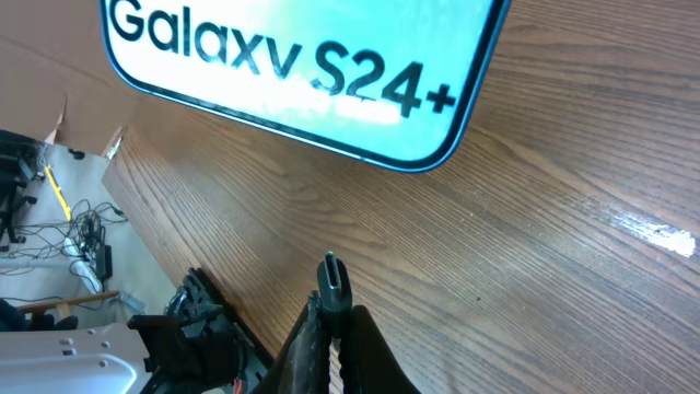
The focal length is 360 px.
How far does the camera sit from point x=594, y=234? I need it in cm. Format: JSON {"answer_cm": 30.8}
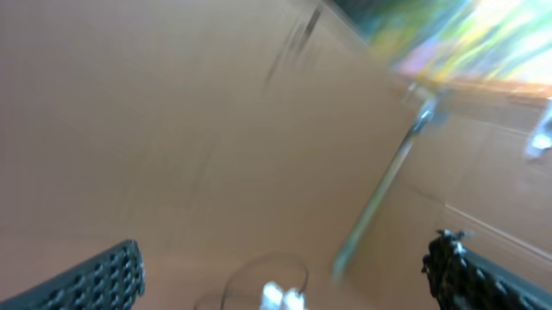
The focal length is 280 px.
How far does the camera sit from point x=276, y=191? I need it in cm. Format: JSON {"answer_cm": 84.7}
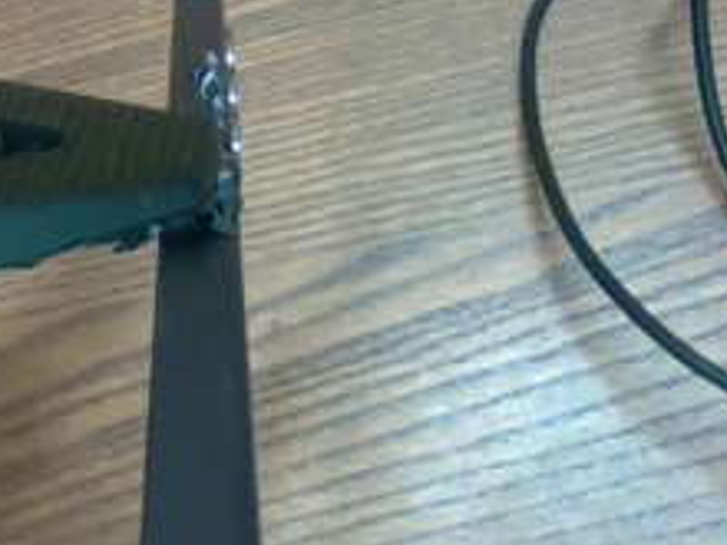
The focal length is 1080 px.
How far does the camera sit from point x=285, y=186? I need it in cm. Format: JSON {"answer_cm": 34.9}
